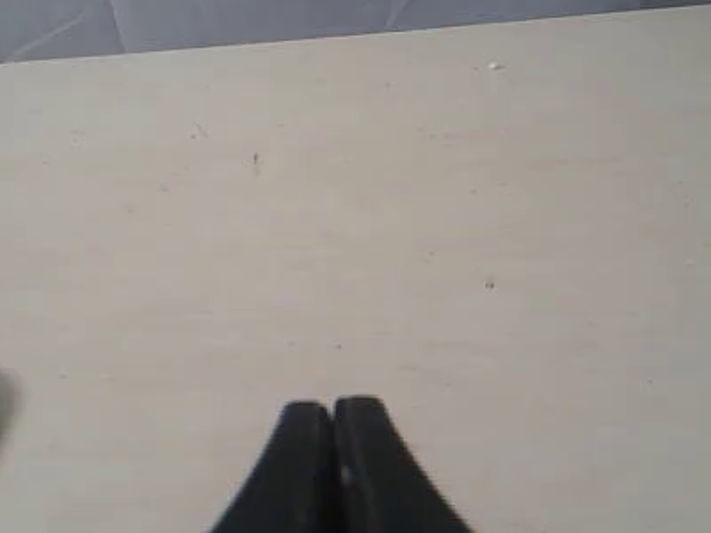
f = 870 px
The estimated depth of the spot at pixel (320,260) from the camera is 44.5 cm.
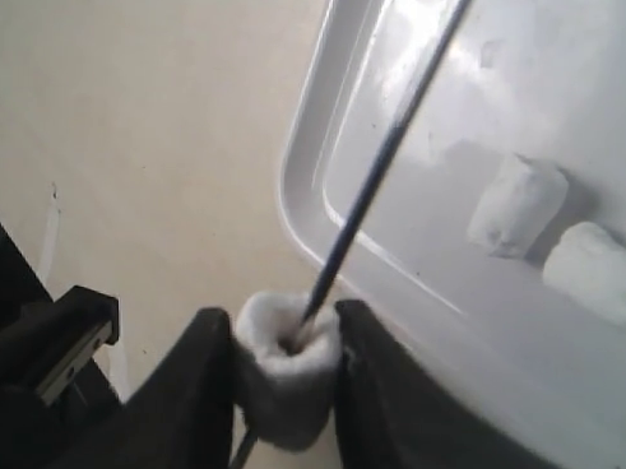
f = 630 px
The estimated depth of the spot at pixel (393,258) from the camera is 22.2 cm.
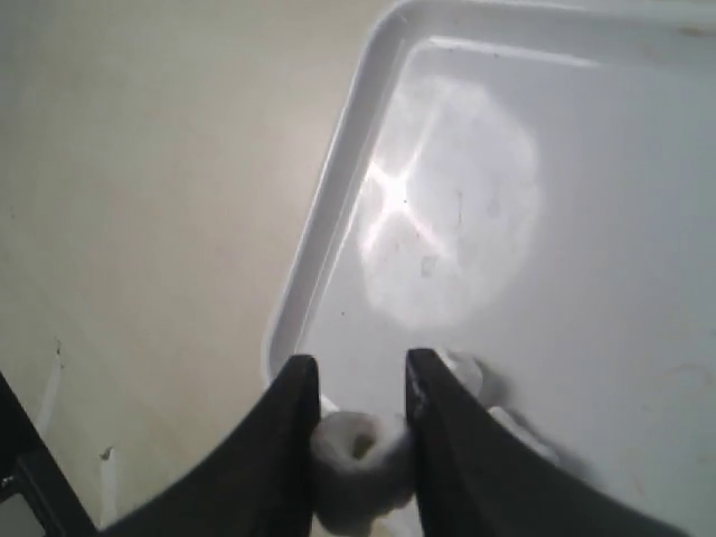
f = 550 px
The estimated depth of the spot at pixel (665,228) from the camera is 16.6 cm.
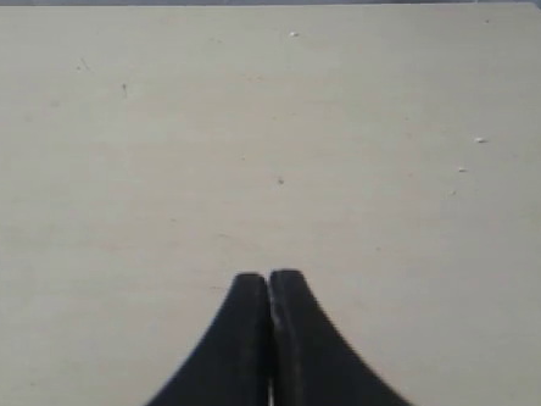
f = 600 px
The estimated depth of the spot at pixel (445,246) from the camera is 38.3 cm.
